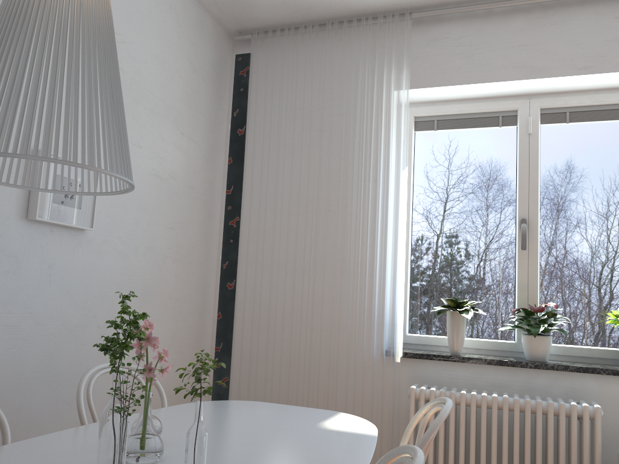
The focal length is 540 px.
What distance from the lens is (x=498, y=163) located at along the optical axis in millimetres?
3167

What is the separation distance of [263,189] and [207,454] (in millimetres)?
2081

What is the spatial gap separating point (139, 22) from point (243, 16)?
0.83m

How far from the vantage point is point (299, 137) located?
3.26 m

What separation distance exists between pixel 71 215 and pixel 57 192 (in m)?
1.27

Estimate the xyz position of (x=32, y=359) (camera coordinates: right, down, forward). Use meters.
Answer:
(-1.07, 0.46, 2.08)

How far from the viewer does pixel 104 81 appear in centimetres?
87

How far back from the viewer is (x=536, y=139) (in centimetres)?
308

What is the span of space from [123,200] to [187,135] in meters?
0.69

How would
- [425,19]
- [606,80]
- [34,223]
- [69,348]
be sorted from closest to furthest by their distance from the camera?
1. [34,223]
2. [69,348]
3. [606,80]
4. [425,19]

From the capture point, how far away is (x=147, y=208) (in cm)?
274

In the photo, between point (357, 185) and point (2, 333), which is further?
point (357, 185)

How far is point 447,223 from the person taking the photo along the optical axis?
323 cm

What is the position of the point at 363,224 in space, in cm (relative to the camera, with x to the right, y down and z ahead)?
(31, -10, 304)

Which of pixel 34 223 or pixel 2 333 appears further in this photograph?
pixel 34 223

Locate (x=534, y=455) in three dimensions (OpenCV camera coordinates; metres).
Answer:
(1.10, 1.04, 2.61)

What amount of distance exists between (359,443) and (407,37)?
7.69 feet

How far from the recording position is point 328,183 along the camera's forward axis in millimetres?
3140

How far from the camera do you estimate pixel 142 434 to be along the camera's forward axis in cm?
132

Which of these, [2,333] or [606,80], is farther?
[606,80]

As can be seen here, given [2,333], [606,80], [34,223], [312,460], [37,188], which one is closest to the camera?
[37,188]

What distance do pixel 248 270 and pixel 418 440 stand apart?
1.77 m

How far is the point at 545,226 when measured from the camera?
3039 millimetres
